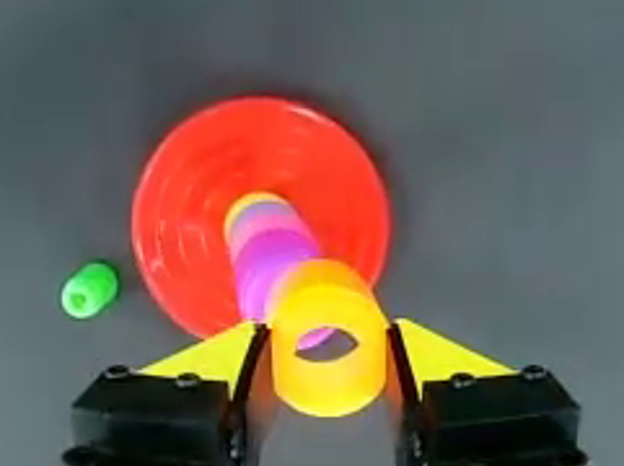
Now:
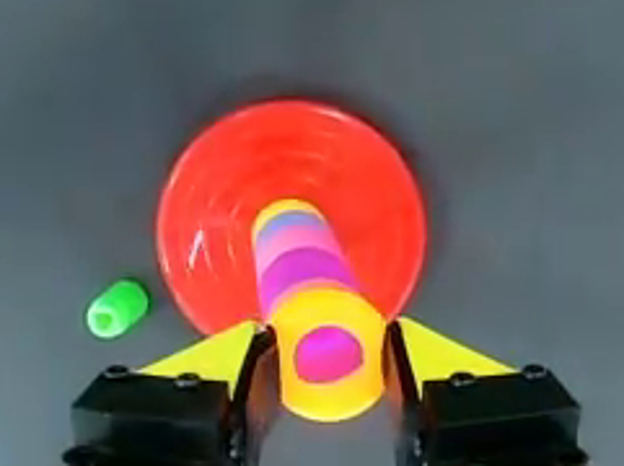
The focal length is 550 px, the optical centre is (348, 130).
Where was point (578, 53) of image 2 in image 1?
[541, 73]
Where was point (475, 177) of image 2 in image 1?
[437, 183]
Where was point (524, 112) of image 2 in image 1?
[487, 125]
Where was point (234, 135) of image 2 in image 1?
[214, 128]
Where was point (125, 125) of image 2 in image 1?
[107, 111]
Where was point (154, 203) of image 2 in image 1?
[130, 190]
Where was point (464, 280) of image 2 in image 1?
[424, 279]
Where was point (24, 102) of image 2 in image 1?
[8, 81]
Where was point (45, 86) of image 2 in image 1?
[29, 67]
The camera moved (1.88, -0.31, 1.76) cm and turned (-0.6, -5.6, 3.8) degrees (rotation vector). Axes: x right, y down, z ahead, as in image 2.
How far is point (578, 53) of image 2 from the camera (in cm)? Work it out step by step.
Same point in image 1: (541, 73)
Lens distortion: too large to triangulate
Estimated depth ≈ 38.3 cm
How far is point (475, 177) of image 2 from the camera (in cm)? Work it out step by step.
Same point in image 1: (437, 183)
Lens distortion: small
With the camera's turn undone = (437, 183) rotated by (0.6, 5.6, -3.8) degrees = (496, 170)
Disparity in x = 496 - 475 = 21 px
Pixels from centre = 496 - 348 = 148 px
Depth = (focal length × move right - pixels from centre × move ahead) / disparity = (550 × 1.88 - 148 × 1.76) / 21 = (1034 - 260.48) / 21 = 773.52 / 21 = 36.8 cm
